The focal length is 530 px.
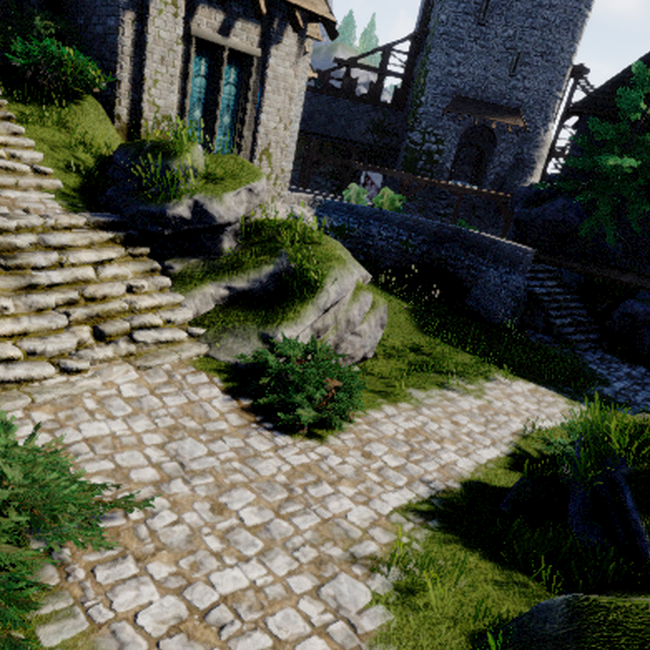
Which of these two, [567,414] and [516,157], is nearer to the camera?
[567,414]

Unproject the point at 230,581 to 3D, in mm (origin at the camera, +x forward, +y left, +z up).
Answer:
(4768, 895, -2403)

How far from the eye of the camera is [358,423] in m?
8.83

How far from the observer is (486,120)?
3993 cm

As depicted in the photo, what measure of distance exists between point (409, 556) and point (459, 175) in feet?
155

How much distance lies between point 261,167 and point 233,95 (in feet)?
7.06

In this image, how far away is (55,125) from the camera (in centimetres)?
1157

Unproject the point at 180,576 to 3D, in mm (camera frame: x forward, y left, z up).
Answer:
(4663, 1338, -2315)

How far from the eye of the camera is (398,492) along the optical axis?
708 centimetres

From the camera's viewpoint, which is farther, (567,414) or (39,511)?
(567,414)

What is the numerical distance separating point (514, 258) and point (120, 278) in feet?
47.1

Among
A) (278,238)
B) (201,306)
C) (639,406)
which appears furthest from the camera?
(639,406)

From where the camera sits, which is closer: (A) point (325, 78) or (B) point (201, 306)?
(B) point (201, 306)

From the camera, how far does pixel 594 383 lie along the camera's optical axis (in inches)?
595

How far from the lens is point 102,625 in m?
3.96

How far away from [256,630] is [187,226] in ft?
23.6

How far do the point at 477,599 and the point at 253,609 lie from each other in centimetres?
242

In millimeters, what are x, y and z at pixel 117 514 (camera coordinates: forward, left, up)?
(5198, 2135, -1946)

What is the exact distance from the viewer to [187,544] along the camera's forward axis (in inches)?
199

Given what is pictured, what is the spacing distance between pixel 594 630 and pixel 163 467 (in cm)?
464

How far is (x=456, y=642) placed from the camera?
189 inches

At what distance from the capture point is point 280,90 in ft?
53.6

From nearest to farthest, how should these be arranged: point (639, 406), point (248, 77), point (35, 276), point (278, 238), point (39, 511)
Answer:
1. point (39, 511)
2. point (35, 276)
3. point (278, 238)
4. point (639, 406)
5. point (248, 77)
